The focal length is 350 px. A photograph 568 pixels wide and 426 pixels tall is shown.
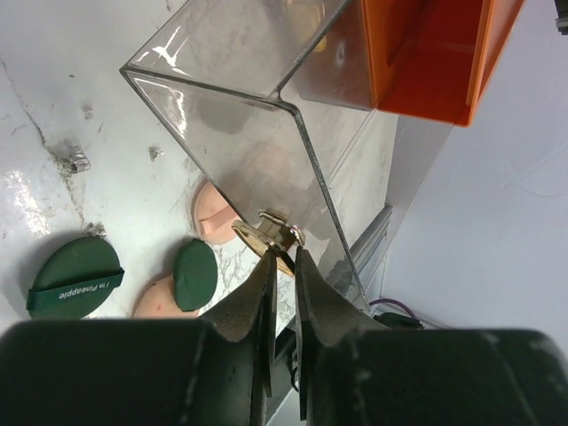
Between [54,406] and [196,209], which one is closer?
[54,406]

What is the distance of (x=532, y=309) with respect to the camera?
678 mm

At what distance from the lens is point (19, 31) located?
140 mm

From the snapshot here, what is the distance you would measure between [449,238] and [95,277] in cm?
68.2

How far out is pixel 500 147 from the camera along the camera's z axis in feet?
1.899

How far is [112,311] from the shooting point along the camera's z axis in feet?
0.726

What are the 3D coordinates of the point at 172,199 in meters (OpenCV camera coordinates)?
(-0.078, -0.010, 0.234)

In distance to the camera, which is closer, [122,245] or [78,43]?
[78,43]

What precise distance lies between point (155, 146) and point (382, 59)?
6.68 inches

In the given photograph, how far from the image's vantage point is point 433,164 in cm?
65.7

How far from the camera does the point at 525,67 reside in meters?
0.508

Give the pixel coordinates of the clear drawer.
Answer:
(239,106)

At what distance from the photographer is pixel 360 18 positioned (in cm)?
21.8

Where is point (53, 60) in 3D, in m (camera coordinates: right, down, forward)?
(-0.104, -0.068, 0.152)

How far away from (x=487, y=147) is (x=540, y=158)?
0.079 metres

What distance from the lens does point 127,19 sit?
6.82 inches

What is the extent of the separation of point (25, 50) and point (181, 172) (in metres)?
0.105

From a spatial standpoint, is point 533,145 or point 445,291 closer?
point 533,145
